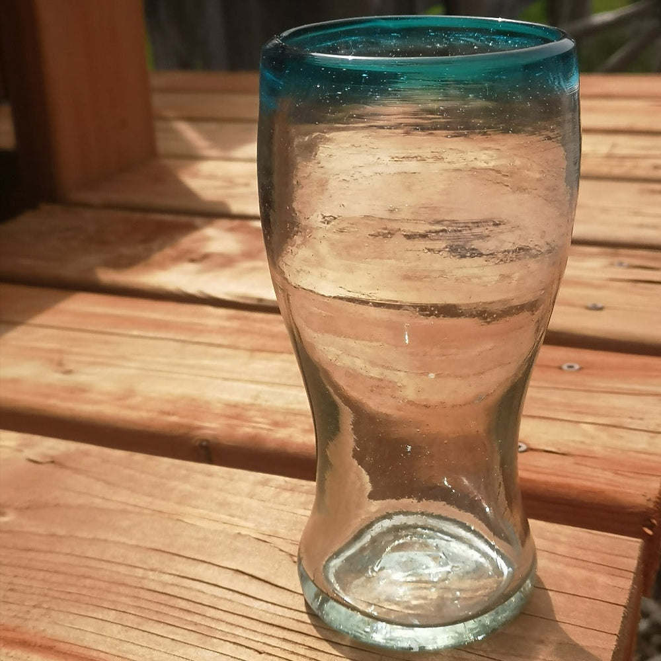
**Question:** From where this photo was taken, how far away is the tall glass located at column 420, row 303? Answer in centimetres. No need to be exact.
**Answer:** approximately 34 cm

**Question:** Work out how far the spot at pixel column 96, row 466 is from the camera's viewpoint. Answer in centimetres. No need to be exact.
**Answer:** approximately 47 cm

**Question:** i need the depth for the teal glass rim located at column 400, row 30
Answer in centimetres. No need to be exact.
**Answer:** approximately 37 cm

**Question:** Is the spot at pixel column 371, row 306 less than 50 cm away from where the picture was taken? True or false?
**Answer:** true

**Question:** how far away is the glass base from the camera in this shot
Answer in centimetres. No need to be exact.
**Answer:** approximately 39 cm

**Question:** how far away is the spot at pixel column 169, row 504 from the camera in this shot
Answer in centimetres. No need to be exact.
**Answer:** approximately 45 cm

